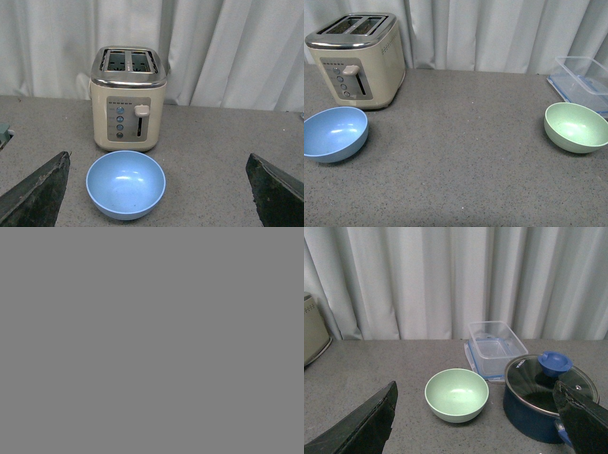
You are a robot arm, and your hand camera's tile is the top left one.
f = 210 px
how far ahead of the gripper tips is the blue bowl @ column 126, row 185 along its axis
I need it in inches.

8.7 inches.

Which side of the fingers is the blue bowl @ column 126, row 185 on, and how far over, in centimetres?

2.9 centimetres left.

